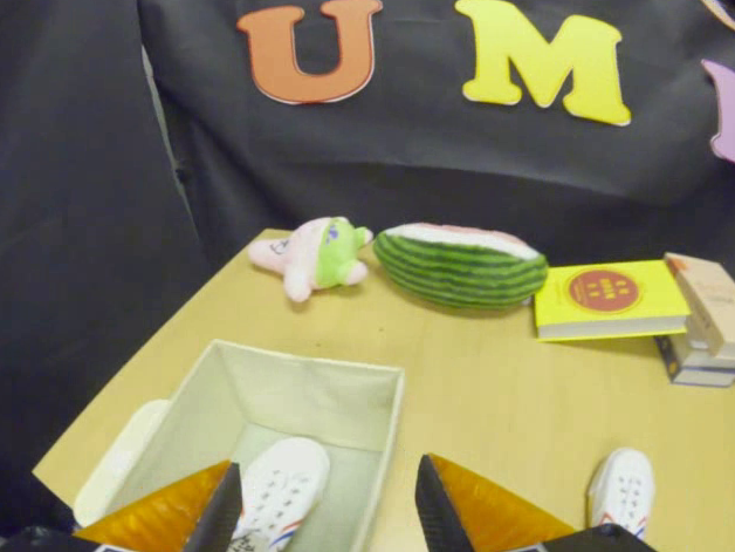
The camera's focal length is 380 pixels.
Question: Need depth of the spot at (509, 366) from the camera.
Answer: Roughly 52.6cm from the viewpoint.

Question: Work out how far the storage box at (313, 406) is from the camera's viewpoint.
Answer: The camera is 35.0cm from the storage box at (313, 406).

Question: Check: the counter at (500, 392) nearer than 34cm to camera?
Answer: No

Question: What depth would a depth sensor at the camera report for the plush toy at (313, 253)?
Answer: Estimated at 64.7cm.

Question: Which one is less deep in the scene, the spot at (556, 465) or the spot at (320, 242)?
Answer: The spot at (556, 465) is in front.

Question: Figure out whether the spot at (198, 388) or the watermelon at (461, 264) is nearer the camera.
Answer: Closer: the spot at (198, 388)

